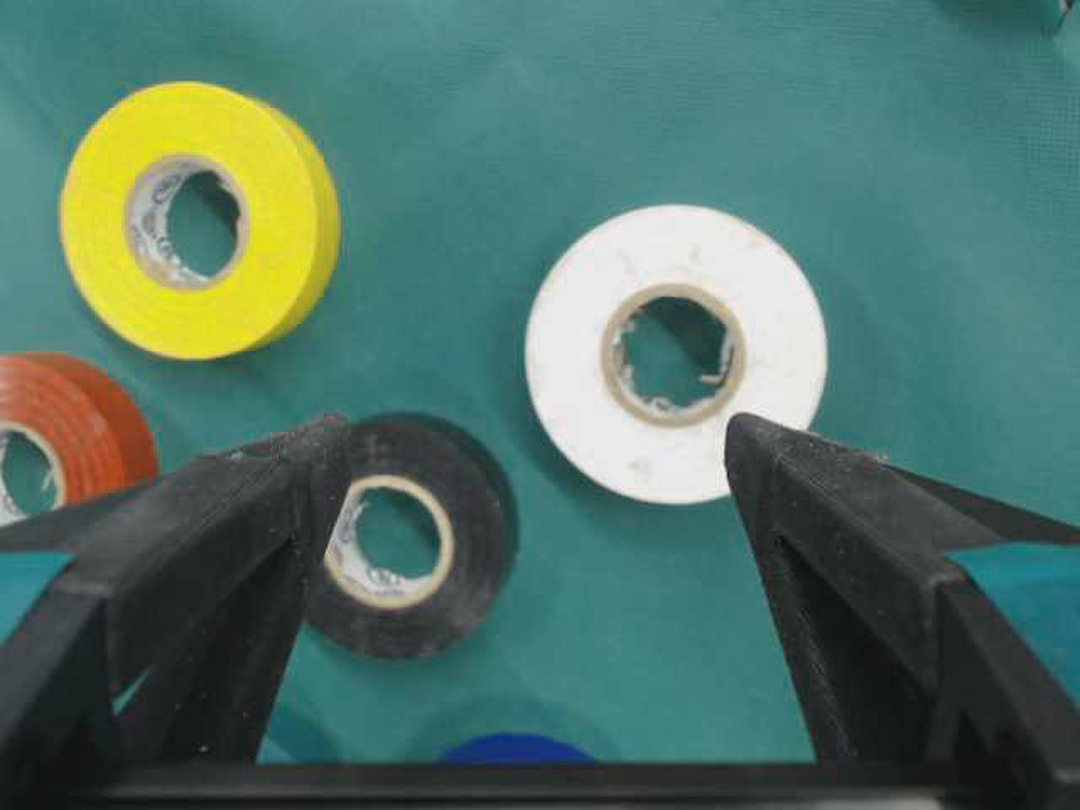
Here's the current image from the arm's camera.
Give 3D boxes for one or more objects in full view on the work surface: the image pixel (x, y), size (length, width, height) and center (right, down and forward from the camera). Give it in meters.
- yellow tape roll: [122, 179], [0.076, 0.072, 0.019], [-0.094, -0.051, 0.299] m

